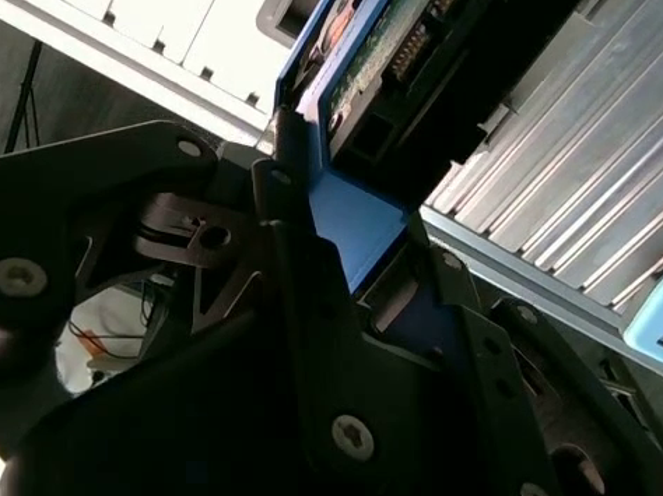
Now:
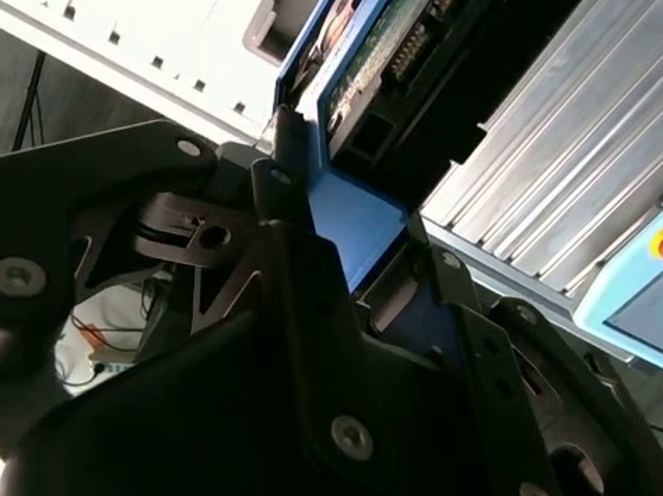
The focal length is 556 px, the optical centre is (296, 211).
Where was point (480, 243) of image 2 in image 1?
[519, 252]
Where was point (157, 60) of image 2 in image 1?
[158, 45]
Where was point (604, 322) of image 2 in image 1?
[659, 340]
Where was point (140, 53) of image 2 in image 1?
[139, 37]
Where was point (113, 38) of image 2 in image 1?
[108, 18]
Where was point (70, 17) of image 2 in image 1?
out of view
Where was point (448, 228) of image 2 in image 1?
[484, 235]
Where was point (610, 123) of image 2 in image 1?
out of view
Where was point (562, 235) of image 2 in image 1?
[612, 244]
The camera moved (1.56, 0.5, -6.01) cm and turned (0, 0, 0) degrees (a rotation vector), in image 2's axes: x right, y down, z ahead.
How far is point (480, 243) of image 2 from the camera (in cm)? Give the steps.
In image 1: (519, 252)
Lens distortion: small
With the camera's turn undone = (519, 252) rotated by (0, 0, 0) degrees = (519, 252)
Parallax in x = 519 - 480 = 39 px
Pixels from centre = 519 - 296 = 223 px
Depth = (focal length * move right - pixels from centre * move ahead) / parallax = (556 * 1.56 - 223 * (-6.01)) / 39 = (867.36 - (-1340.23)) / 39 = 2207.59 / 39 = 56.6 cm
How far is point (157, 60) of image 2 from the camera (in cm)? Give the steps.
In image 1: (158, 45)
Lens distortion: small
With the camera's turn undone = (158, 45) rotated by (0, 0, 0) degrees = (158, 45)
Parallax in y = 45 - 60 = -15 px
Pixels from centre = 45 - 211 = -166 px
Depth = (focal length * move down - pixels from centre * move ahead) / parallax = (556 * 0.5 - (-166) * (-6.01)) / (-15) = (278 - 997.66) / (-15) = -719.66 / (-15) = 48.0 cm
